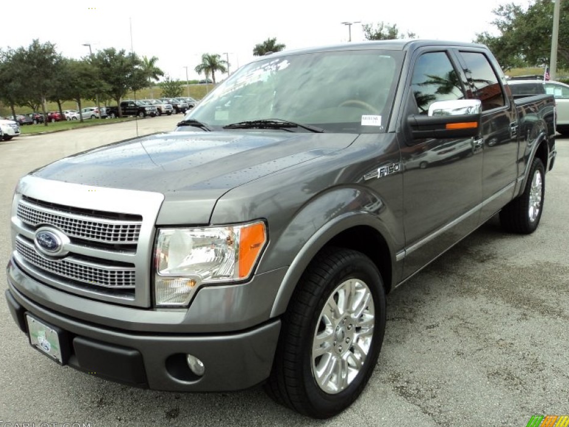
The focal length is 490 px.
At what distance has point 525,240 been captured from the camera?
5026mm

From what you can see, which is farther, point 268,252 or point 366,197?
point 366,197

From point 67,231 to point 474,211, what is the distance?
114 inches

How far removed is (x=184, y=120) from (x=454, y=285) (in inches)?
97.2

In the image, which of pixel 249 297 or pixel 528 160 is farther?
pixel 528 160

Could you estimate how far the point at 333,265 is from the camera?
219 cm

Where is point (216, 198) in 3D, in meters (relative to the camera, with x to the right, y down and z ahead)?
(-0.26, -0.06, 1.86)

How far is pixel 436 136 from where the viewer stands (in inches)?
108

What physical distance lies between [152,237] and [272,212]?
47 cm

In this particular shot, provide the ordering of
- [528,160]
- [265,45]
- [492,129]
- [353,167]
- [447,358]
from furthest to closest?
[265,45] > [528,160] > [492,129] > [447,358] > [353,167]

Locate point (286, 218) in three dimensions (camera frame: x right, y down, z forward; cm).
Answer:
(1, 2, 198)

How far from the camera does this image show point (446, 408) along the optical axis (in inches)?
94.8

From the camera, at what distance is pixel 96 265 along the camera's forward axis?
1954 millimetres

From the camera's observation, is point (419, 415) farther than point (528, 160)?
No

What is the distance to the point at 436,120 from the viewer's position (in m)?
2.70

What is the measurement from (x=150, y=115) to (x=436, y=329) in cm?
4559

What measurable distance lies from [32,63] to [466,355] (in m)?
39.6

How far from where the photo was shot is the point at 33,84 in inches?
1395

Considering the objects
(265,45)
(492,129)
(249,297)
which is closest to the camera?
(249,297)

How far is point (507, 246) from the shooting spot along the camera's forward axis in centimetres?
486

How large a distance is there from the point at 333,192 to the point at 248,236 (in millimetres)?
551

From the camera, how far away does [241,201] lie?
6.08 ft

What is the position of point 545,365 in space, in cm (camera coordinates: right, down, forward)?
(145, 85, 275)
